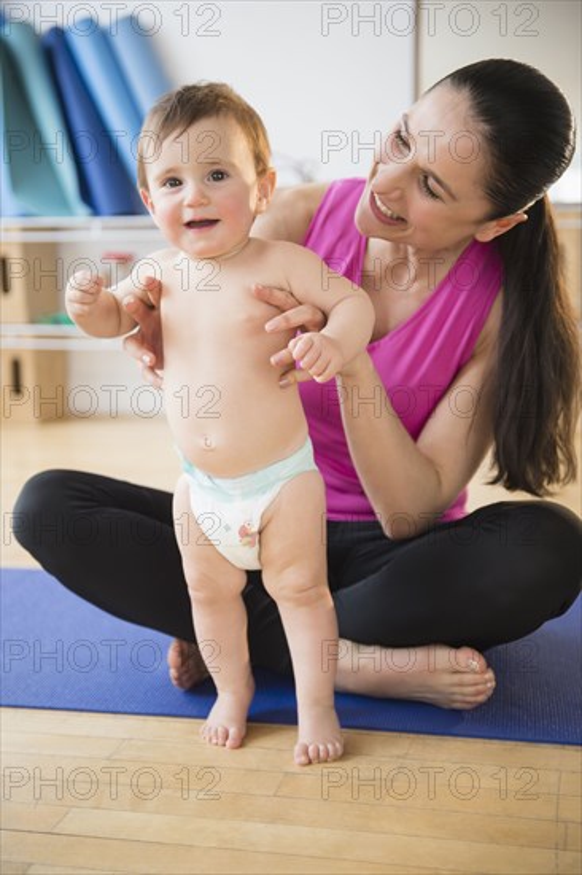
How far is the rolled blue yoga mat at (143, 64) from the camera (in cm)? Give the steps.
Opposite edges: (119, 18), (157, 102)
True size ≈ 28.7 cm
Size in pixels = √((157 - 119)² + (102 - 18)²) = 92 px
Focal length ≈ 1120 px
Depth = focal length × true size / size in pixels = 1120 × 28.7 / 92 = 349.4 cm
